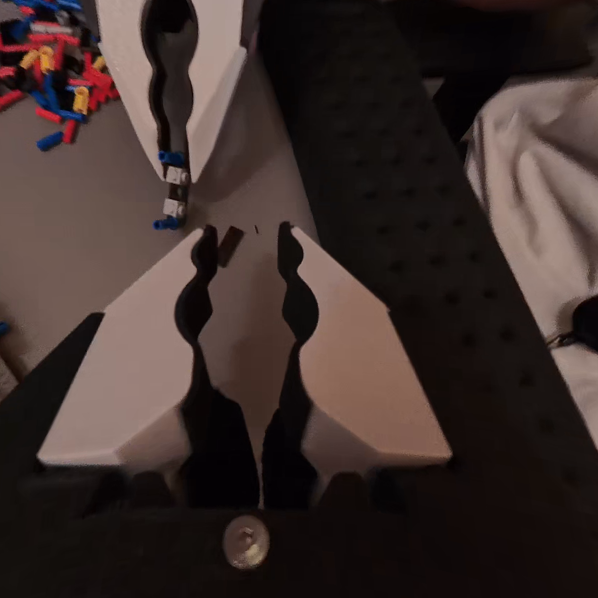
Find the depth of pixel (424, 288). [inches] 8.0 inches
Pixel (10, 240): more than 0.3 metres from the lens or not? no
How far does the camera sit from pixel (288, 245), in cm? 12.5 centimetres
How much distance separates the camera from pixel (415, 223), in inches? 8.5 inches
